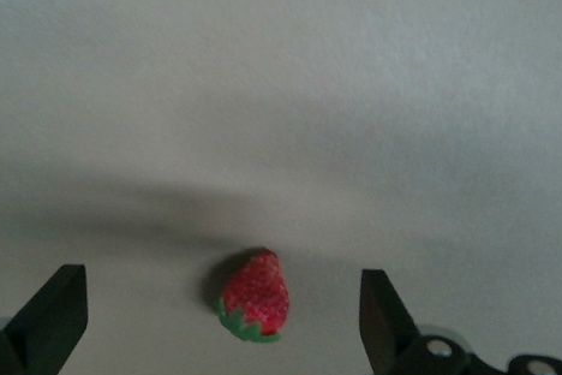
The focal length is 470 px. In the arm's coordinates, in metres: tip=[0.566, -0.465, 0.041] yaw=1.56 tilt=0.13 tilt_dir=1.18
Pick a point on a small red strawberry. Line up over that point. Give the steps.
Small red strawberry: at (253, 305)
Where the gripper would land: (218, 245)
Gap right in the picture ≈ 0.012 m
Gap up in the picture ≈ -0.017 m
Picture right, in the arm's axes = (cos(yaw), sin(yaw)) = (cos(1.56), sin(1.56)) = (0.011, 1.000)
Picture up, in the arm's axes = (-sin(yaw), cos(yaw)) = (-1.000, 0.011)
Move = gap right × picture right + gap up × picture up = 0.012 × (0.011, 1.000) + (-0.017) × (-1.000, 0.011) = (0.017, 0.012) m
New position = tip + move = (0.566, -0.465) + (0.017, 0.012) = (0.583, -0.453) m
Distance to move = √(0.017² + 0.012²) = 0.021 m
Lined up to begin with (within 0.02 m)? 0.021 ≥ 0.02, so no
